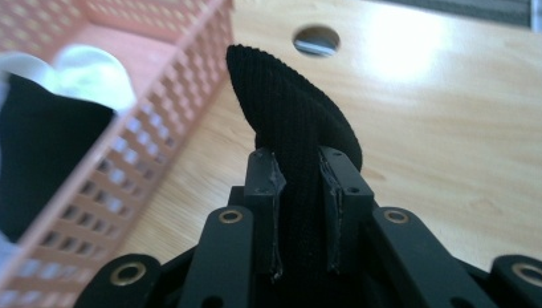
Give me the depth of pixel (163, 203).
8.8 in
Find a black ribbed sock and give the pixel. Write "None" for anything that's not in the picture.
(290, 128)
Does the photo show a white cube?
no
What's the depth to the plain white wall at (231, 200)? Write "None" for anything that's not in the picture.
None
Point to the basket, then give the depth in inches. Write "None" for anything that's not in the picture.
(188, 100), 8.9 in
Let me know the depth of pixel (248, 230).
2.6 in
